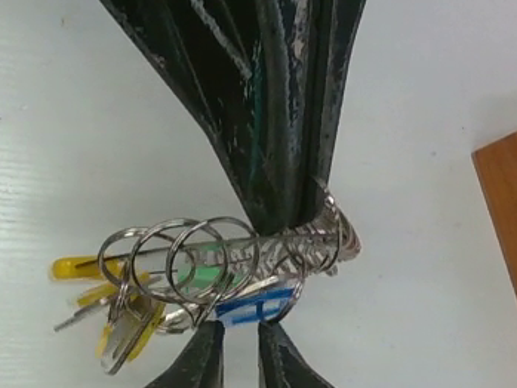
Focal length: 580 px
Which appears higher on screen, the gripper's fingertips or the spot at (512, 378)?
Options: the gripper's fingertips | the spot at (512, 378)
the gripper's fingertips
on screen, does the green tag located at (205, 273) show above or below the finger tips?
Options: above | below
above
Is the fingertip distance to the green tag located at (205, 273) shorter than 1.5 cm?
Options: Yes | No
No
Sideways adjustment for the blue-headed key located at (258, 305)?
right: 0.4 cm
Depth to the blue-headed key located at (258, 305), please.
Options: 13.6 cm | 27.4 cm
13.6 cm
